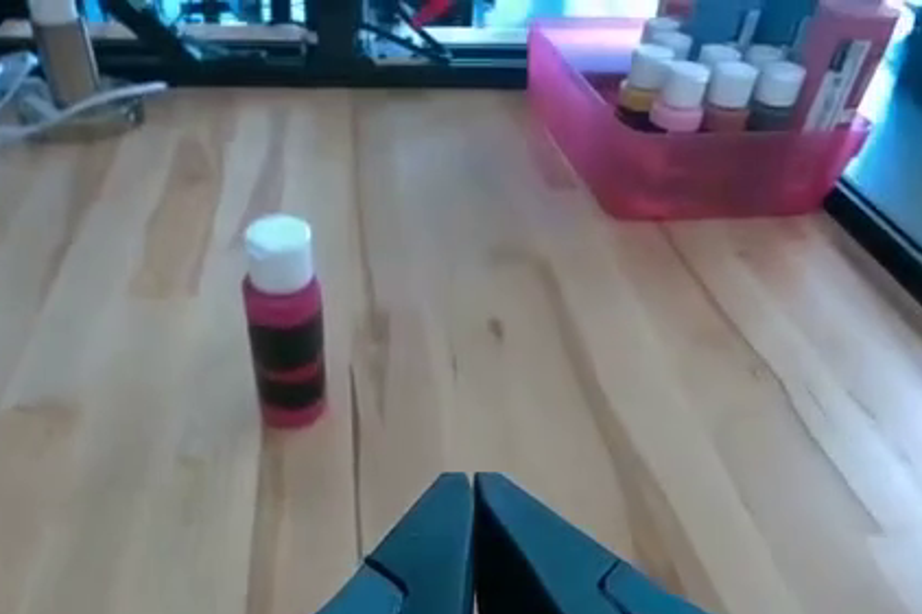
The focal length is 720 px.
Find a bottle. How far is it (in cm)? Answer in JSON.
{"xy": [282, 298], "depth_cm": 29.2}
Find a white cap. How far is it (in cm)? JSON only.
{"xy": [278, 232], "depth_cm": 28.8}
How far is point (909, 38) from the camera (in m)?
3.129
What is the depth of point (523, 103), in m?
0.665
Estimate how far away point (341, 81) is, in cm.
67.4
